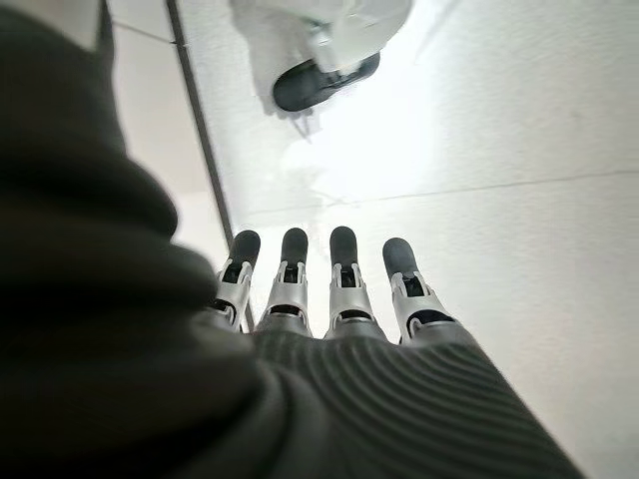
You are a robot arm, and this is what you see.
Question: Which has more distance from the camera: the surface at x=460, y=42 or the surface at x=388, y=235?
A: the surface at x=388, y=235
B: the surface at x=460, y=42
Answer: A

Question: Which has more distance from the camera: the surface at x=257, y=52 or the surface at x=454, y=252?
A: the surface at x=257, y=52
B: the surface at x=454, y=252
Answer: B

Question: Which has more distance from the camera: the surface at x=201, y=72 or the surface at x=596, y=314?
A: the surface at x=596, y=314
B: the surface at x=201, y=72
Answer: A

Question: Say the depth of the surface at x=290, y=128.
A: 49.7 centimeters
B: 31.8 centimeters
Answer: A

